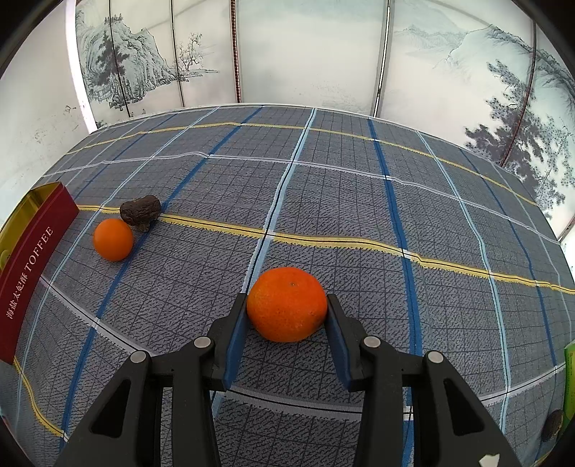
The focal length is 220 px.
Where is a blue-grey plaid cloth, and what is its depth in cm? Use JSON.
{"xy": [359, 223], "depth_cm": 16.9}
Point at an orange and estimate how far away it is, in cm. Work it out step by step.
Pixel: (286, 309)
Endpoints: (246, 304), (327, 304)
Apparent span = 327 - 246 = 81 px
Actual span ≈ 3.8 cm
Distance from the camera = focal length · actual span / apparent span = 220 · 3.8 / 81 = 10.3 cm
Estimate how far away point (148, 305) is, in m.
0.12
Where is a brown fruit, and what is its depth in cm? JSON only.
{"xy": [140, 214], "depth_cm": 14.8}
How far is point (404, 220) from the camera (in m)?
0.17
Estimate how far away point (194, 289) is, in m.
0.13
